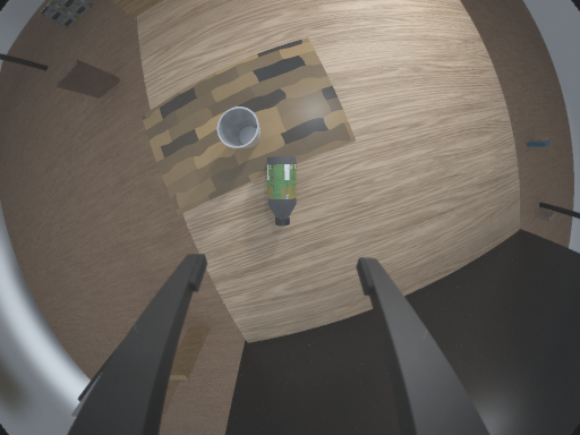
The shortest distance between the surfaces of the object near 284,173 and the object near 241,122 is 3 centimetres.
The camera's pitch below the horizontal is 77 deg.
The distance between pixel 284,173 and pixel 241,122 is 13 centimetres.
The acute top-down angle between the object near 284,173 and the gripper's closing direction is 88 deg.
